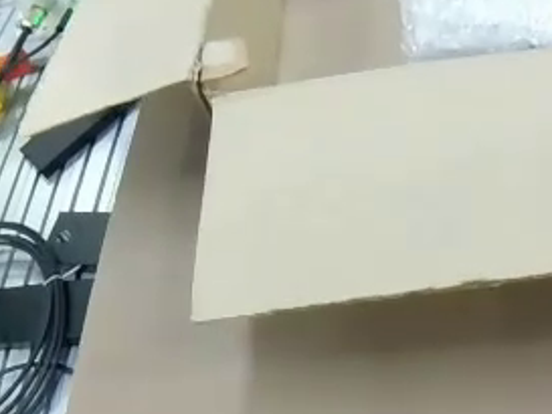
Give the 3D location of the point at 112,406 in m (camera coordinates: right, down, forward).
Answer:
(-0.095, 0.111, 0.393)

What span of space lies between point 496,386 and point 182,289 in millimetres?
193

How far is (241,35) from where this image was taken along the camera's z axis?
45.8cm

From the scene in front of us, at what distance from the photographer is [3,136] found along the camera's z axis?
0.845 metres

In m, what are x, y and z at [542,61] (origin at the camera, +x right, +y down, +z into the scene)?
(0.125, -0.072, 0.325)

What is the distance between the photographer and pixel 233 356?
1.278ft

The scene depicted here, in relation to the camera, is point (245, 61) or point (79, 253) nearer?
point (245, 61)

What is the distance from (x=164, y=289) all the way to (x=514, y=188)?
229 mm

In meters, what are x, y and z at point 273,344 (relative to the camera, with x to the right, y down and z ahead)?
(-0.002, 0.074, 0.387)

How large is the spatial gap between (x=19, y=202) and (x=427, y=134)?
1.847 feet

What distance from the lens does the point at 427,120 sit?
12.66 inches

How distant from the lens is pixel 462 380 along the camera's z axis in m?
0.343

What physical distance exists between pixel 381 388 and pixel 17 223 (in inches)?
20.26

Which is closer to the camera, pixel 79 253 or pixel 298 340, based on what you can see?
pixel 298 340

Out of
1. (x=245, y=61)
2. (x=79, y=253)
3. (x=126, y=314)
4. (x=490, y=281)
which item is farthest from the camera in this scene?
(x=79, y=253)

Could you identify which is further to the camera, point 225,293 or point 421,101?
point 421,101

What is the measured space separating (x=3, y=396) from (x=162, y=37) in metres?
0.357

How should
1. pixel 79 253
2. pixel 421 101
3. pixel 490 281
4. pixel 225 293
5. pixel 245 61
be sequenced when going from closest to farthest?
pixel 490 281
pixel 225 293
pixel 421 101
pixel 245 61
pixel 79 253

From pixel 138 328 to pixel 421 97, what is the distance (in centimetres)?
21.3

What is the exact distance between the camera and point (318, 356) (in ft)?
1.230

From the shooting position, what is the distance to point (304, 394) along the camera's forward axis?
36.4 centimetres

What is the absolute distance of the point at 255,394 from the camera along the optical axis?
1.219 ft

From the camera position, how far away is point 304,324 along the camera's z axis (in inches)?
15.35
